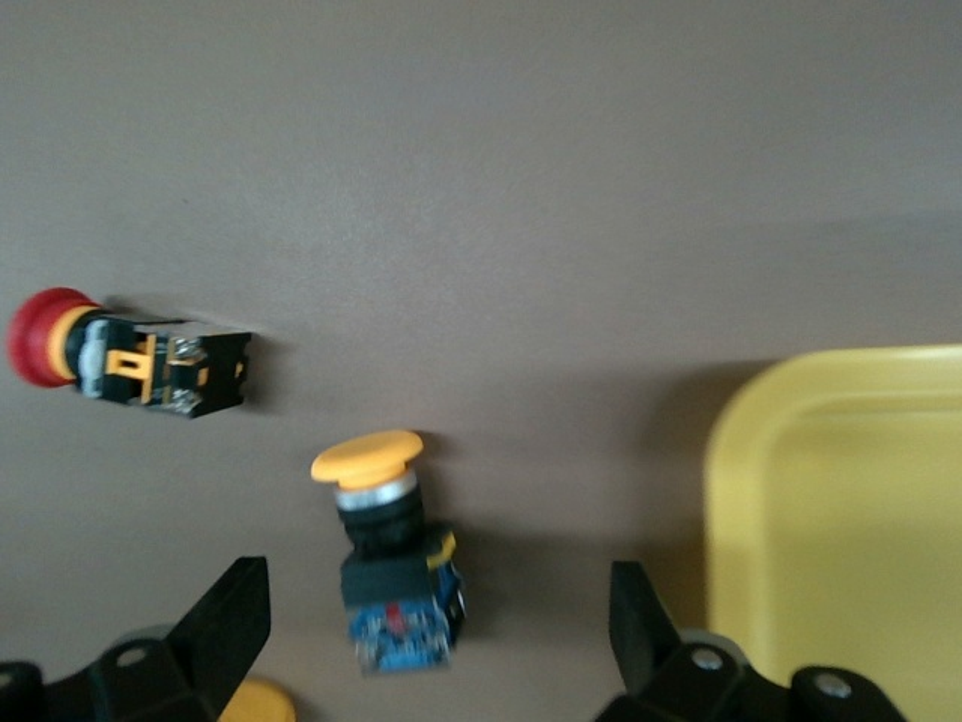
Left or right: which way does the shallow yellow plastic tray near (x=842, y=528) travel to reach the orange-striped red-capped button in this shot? left
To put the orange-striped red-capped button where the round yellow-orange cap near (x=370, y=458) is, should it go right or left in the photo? right
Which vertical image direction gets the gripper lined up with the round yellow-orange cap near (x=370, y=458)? up
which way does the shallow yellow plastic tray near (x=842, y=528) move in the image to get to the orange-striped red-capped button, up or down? up
